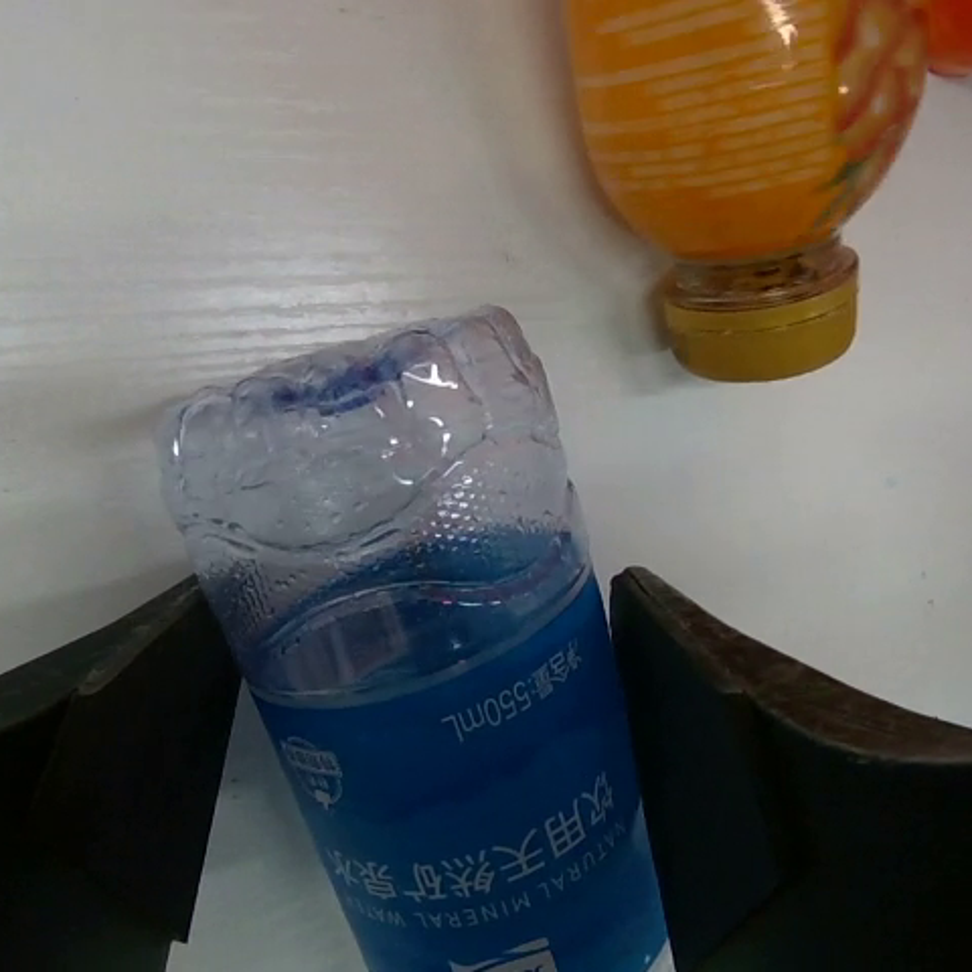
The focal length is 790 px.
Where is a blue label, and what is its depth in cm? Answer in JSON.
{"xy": [472, 811], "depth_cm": 11.1}
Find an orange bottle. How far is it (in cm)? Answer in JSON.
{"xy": [744, 120], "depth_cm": 13.3}
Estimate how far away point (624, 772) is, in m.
0.124
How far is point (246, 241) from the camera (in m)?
0.145
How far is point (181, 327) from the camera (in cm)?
14.2
